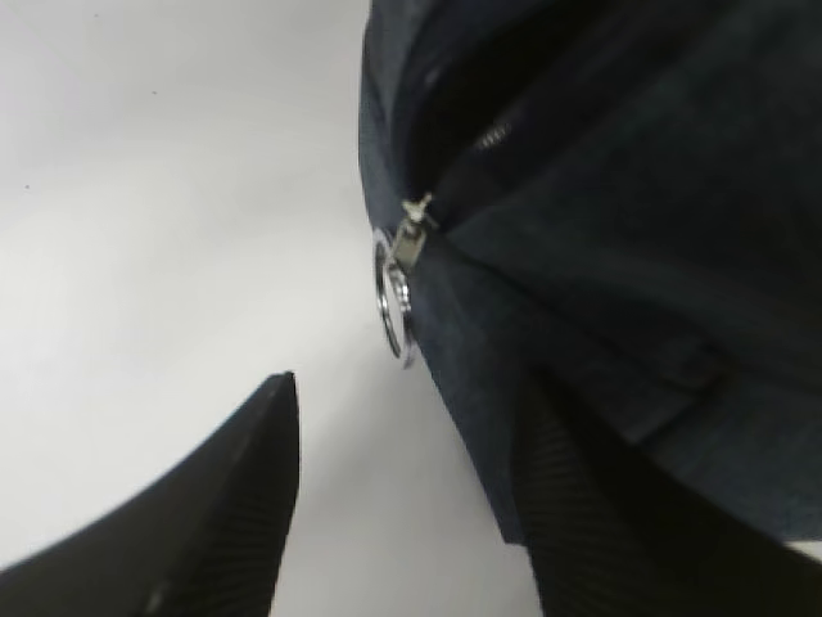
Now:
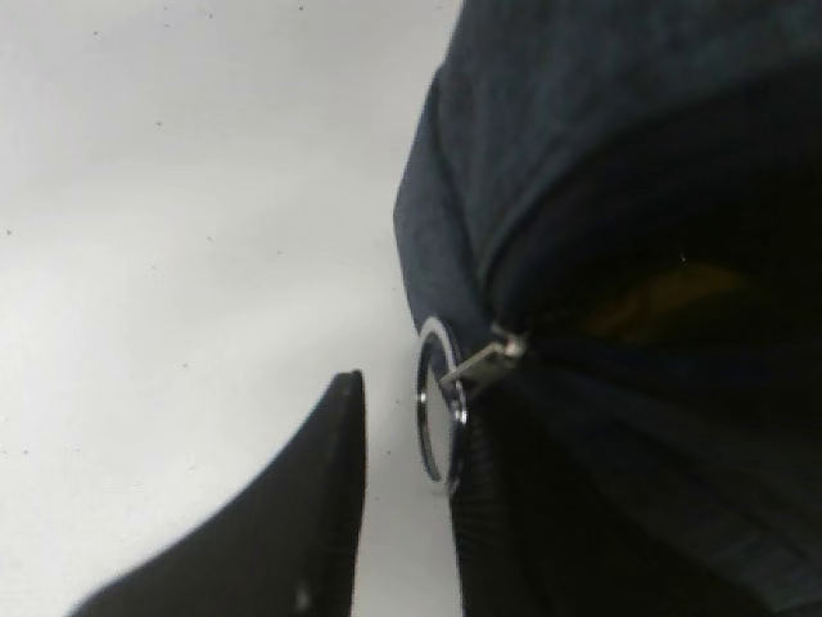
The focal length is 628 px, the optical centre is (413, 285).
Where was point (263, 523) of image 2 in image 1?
on the gripper
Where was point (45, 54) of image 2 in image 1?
[57, 37]
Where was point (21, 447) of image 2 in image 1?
[46, 369]
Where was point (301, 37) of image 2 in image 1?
[283, 18]
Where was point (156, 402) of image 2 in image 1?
[161, 331]
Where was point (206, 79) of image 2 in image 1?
[199, 56]
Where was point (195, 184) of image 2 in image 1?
[191, 147]
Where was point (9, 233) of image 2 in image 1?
[27, 187]
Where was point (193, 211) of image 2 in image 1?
[190, 170]
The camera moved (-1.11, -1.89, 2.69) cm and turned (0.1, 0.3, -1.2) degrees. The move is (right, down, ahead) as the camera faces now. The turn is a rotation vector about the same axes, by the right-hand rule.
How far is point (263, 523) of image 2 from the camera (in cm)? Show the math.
Match in image 1: it moves with the camera, so can't triangulate
Estimated depth ~ 7.1 cm
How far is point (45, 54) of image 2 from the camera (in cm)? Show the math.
Match in image 1: (57, 37)
Lens distortion: small
Corrected for the turn = (57, 37) rotated by (-0.1, -0.3, 1.2) degrees = (58, 30)
Shift in y = 30 - 54 = -24 px
Pixels from centre = 30 - 285 = -255 px
Depth = (focal length * move down - pixels from centre * move ahead) / shift = (628 * (-1.89) - (-255) * 2.69) / (-24) = (-1186.92 - (-685.95)) / (-24) = -500.97 / (-24) = 20.9 cm
